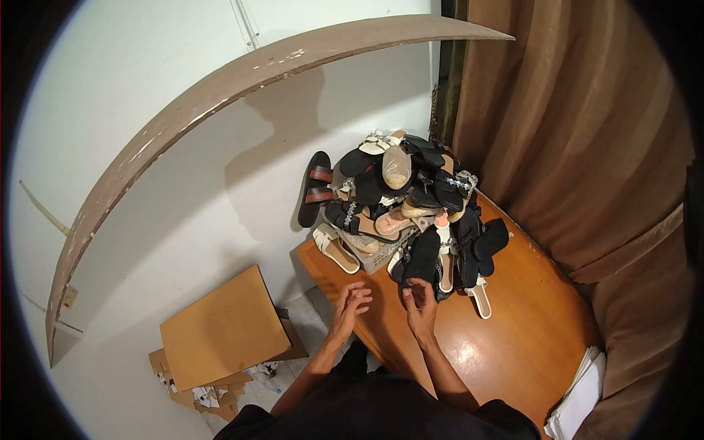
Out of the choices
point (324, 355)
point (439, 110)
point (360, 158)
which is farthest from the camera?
point (439, 110)

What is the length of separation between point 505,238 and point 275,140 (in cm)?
89.0

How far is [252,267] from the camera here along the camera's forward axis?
901 mm

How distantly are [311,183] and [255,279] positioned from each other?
0.48 metres

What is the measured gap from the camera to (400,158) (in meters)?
0.68

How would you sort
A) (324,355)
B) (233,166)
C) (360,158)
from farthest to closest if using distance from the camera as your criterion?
(360,158)
(233,166)
(324,355)

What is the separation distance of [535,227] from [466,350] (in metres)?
0.54

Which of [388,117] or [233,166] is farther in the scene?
[388,117]

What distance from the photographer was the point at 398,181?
62.9 cm

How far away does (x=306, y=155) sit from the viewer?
0.73m

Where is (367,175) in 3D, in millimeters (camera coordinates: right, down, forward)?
(31, -135, 708)

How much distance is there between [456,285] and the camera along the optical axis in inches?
27.65

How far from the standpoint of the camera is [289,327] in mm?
1272

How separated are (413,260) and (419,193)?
0.806 feet

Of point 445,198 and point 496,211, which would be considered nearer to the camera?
point 445,198

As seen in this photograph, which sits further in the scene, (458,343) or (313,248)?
(313,248)

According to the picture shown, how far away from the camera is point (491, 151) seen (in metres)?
0.73

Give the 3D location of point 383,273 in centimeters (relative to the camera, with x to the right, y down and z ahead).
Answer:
(9.4, 19.9, 78.9)

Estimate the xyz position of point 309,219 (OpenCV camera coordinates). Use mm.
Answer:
(-167, 8, 770)

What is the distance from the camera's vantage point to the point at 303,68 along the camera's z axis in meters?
0.21

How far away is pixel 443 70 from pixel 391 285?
0.83 meters

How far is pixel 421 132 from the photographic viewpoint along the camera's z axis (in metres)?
0.92

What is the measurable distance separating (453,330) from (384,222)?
1.440 feet
